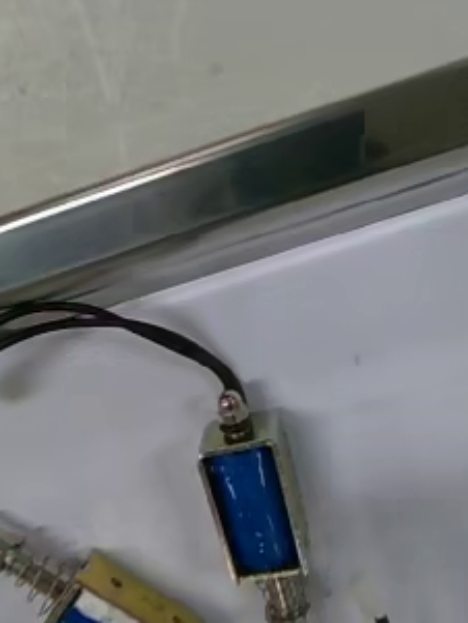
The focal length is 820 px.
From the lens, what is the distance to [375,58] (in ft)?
0.491

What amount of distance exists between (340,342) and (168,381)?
0.035 meters

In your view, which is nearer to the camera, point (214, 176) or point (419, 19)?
point (214, 176)

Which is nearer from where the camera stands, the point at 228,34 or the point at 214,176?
the point at 214,176

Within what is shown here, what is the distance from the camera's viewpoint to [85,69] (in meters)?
0.154

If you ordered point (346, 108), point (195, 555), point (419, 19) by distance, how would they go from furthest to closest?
point (195, 555) > point (419, 19) > point (346, 108)

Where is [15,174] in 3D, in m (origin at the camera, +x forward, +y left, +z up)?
(0.159, 0.041, 0.026)

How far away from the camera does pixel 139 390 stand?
163 millimetres

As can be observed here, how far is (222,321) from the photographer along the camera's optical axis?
159mm

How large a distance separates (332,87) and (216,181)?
0.127 ft

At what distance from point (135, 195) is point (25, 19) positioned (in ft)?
0.162

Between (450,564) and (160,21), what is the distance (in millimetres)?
122

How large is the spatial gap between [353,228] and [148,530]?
75mm

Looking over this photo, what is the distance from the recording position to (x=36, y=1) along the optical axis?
0.152 m

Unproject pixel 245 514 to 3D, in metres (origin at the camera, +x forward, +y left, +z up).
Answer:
(0.155, -0.002, -0.039)

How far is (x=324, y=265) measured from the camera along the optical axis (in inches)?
6.11

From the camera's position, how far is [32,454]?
0.167m

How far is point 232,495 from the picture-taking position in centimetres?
15.4

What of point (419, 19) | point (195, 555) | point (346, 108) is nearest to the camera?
point (346, 108)

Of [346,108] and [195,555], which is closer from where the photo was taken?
[346,108]

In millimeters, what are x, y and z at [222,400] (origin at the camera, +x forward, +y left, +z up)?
(156, 2, -17)

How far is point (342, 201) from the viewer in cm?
13.3
